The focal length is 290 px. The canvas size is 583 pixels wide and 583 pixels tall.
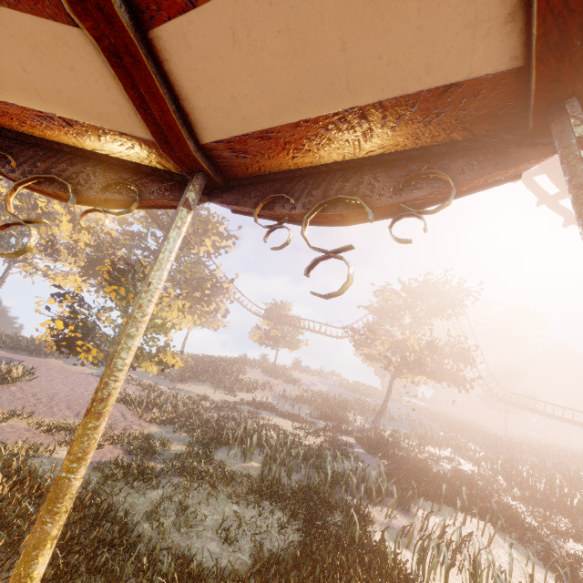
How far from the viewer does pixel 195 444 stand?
1299 cm

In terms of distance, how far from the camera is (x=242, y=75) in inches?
51.2

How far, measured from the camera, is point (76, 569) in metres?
4.80

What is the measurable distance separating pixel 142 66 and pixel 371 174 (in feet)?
4.05

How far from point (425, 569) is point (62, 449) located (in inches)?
464

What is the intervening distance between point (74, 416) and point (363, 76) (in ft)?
59.5

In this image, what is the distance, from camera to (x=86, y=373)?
2519 centimetres

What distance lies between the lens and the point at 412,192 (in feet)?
5.04

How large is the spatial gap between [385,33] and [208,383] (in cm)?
3651

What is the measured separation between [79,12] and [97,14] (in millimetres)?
76

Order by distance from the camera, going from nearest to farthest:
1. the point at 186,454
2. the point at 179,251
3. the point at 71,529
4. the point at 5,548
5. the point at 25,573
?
the point at 25,573 < the point at 5,548 < the point at 71,529 < the point at 186,454 < the point at 179,251

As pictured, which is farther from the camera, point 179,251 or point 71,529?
point 179,251

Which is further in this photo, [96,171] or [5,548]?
[5,548]

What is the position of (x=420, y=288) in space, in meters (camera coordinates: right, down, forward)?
(11.58, -0.29, 26.19)

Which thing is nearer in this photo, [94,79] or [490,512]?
[94,79]

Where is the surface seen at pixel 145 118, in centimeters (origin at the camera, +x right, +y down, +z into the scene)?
(-77, -91, 153)

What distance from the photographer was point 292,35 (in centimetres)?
113

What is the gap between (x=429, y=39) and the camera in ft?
3.51

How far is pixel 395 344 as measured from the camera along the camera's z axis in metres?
24.6

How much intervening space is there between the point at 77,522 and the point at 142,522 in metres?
1.49

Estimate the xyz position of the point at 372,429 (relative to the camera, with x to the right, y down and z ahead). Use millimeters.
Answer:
(7052, 12073, 25500)

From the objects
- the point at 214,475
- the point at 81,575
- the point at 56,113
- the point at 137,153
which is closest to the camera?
the point at 56,113

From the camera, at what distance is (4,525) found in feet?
15.5
